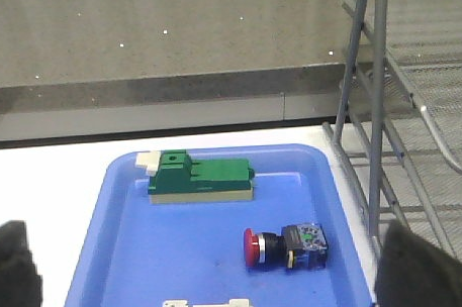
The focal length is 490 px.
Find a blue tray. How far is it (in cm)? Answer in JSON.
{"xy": [149, 254], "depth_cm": 50.6}
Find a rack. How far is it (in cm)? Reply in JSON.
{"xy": [457, 58], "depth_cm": 48.8}
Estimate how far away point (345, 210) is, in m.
0.541
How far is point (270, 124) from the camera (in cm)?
69.5
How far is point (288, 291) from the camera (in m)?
0.457
